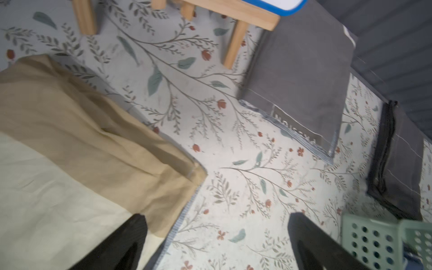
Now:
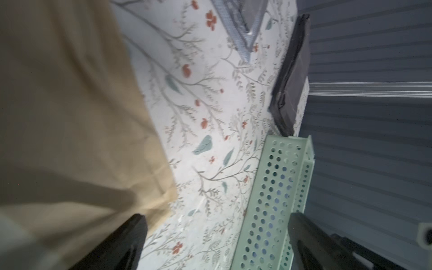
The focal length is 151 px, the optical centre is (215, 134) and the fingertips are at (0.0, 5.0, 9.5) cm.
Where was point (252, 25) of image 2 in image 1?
[332, 139]
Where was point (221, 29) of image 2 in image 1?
[307, 152]
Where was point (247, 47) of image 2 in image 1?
[328, 156]
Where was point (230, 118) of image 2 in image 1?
[323, 207]
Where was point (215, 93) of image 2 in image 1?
[308, 191]
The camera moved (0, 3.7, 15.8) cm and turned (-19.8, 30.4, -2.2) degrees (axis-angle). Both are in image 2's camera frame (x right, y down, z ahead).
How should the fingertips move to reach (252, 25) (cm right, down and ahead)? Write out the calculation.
Same point in image 1: (332, 139)
Lens distortion: small, but non-square pixels can throw off triangulation
Depth by eye ≈ 16.8 cm
Right of the camera ≈ 4.1 cm
Down from the camera ≈ -11.4 cm
From the fingertips = (right, down, depth) - fingertips = (4.1, -11.4, 16.8) - (0.0, 5.0, 9.5) = (4.1, -16.4, 7.3) cm
Between the fingers? no
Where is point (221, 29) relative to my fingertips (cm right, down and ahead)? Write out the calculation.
Same point in image 1: (307, 152)
Lens distortion: small, but non-square pixels can throw off triangulation
Depth by eye ≈ 16.9 cm
Right of the camera ≈ 0.6 cm
Down from the camera ≈ -11.0 cm
From the fingertips = (right, down, depth) - fingertips = (0.6, -11.0, 16.9) - (0.0, 5.0, 9.5) = (0.6, -16.0, 7.4) cm
Between the fingers? no
